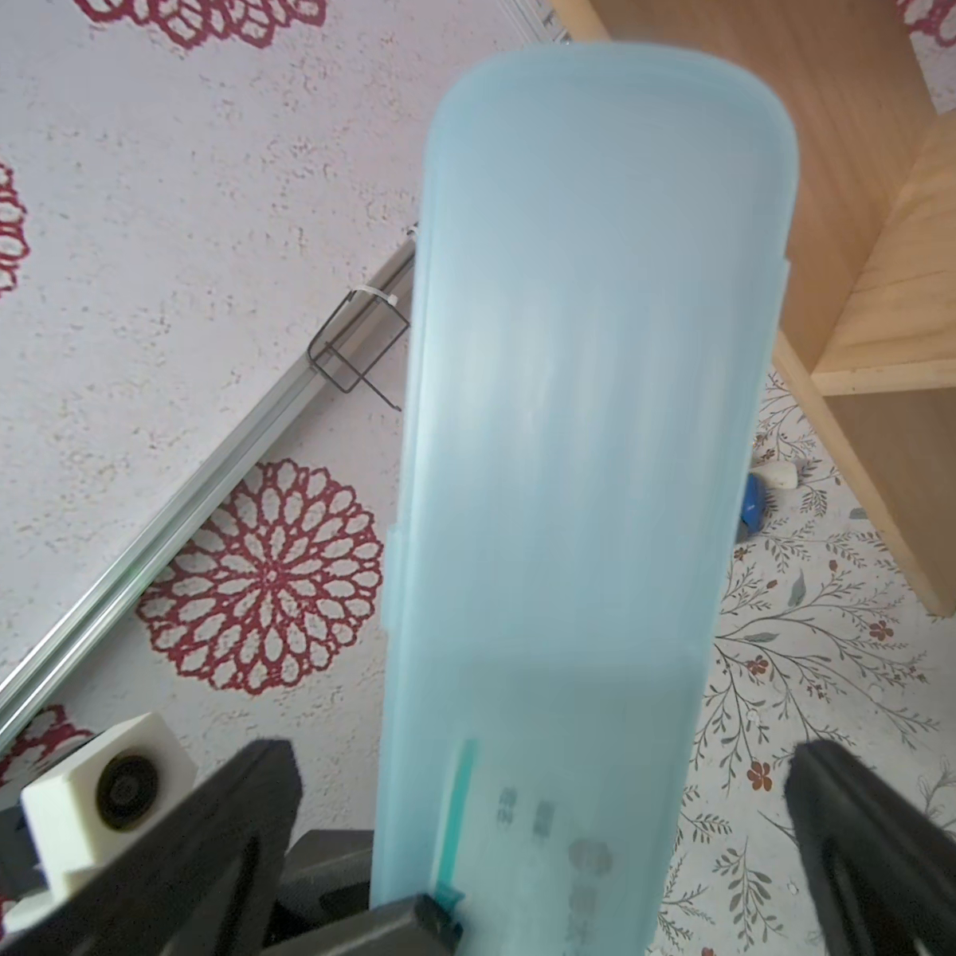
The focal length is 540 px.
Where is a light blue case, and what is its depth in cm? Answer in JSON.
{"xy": [609, 184], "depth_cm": 10.4}
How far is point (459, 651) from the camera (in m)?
0.127
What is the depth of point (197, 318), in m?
0.465
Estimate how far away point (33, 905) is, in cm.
15.2
